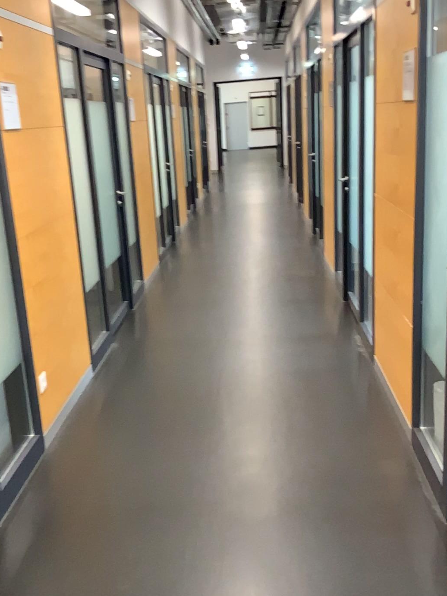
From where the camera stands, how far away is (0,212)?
3057 millimetres

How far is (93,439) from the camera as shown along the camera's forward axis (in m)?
3.55

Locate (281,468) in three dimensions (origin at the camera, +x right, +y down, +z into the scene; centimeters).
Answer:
(26, 78, 316)

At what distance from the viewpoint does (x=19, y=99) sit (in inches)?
131

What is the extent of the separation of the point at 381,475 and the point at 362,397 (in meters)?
0.85

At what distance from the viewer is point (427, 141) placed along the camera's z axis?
2.42 m

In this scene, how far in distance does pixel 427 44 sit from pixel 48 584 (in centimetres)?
227

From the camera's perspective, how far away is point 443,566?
2.44 metres

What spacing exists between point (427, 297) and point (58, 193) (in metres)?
2.26

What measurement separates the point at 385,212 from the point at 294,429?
119cm

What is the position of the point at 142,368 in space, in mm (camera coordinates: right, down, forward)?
(-539, 467, 4551)

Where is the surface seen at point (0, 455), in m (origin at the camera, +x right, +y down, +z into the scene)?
(-0.96, 0.68, 2.91)

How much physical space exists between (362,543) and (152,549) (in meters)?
0.79

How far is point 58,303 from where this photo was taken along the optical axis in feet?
12.3

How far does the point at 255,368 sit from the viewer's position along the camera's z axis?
442 centimetres

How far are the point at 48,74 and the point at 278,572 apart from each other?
2.91 m

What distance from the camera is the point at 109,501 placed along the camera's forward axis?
2957 mm

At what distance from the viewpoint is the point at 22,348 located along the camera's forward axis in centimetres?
313
